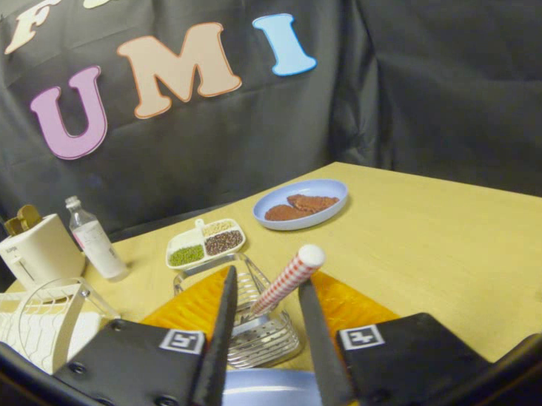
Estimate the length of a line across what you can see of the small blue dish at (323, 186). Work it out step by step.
True size ≈ 20.3 cm
Opposite edges: (255, 216), (347, 193)
Size in pixels = √((347 − 255)² + (216 − 193)²) = 95 px
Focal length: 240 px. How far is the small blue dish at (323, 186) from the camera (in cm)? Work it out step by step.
Depth = focal length × true size / size in pixels = 240 × 20.3 / 95 = 51.3 cm
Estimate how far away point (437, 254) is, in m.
0.24
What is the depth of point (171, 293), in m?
0.32
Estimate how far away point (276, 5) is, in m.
0.74
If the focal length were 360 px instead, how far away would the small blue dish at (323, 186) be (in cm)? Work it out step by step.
Depth = focal length × true size / size in pixels = 360 × 20.3 / 95 = 76.9 cm
